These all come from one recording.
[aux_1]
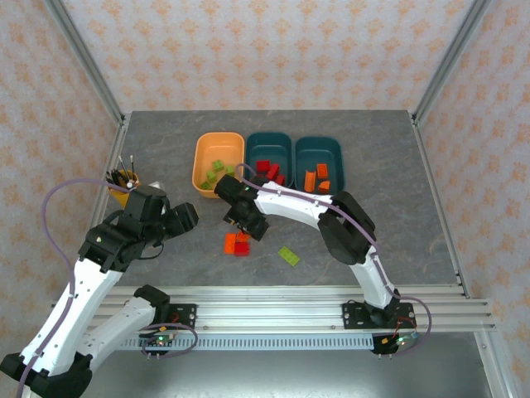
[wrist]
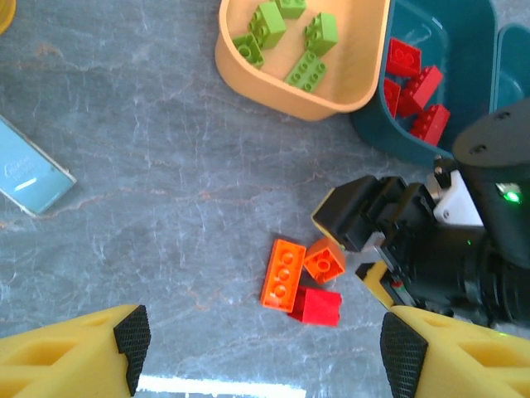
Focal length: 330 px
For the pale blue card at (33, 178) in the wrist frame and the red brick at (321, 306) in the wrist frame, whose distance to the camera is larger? red brick
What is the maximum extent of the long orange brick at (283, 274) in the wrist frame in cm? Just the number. 6.5
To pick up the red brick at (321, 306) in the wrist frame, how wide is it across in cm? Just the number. 4.3
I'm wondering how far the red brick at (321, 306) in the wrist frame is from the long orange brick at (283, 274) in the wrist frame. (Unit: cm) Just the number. 4.6
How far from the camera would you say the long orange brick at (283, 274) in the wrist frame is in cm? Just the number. 31.8
